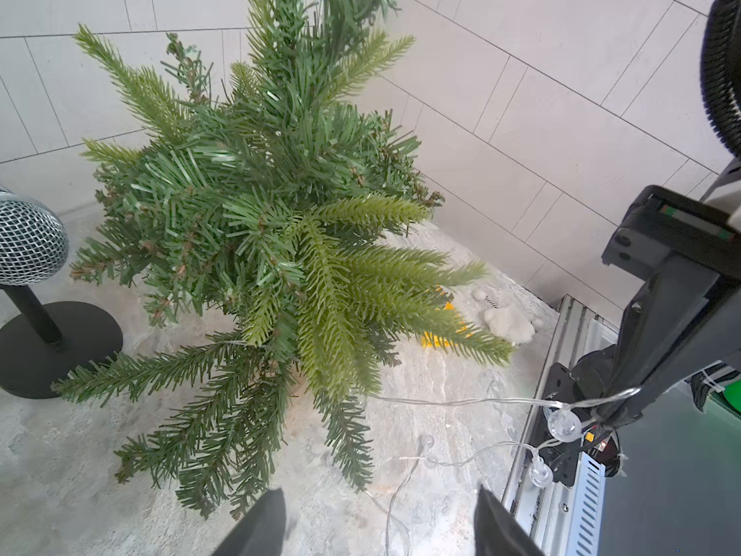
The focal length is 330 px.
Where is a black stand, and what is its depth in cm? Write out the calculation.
Position in the image: (62, 337)
Edges: (50, 397), (59, 301)
Span in pixels = √((59 − 50)² + (397 − 301)²) = 96 px
Actual span ≈ 11.2 cm
Distance from the camera = focal length × actual span ÷ span in pixels = 330 × 11.2 ÷ 96 = 38.5 cm
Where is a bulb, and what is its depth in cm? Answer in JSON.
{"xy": [539, 473], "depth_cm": 44.1}
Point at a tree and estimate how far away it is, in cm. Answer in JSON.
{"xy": [269, 184], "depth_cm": 19.6}
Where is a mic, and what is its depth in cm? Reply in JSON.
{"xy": [2, 233], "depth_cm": 18.5}
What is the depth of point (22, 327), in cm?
36.6
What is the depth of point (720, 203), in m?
0.16
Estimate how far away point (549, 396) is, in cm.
52.8
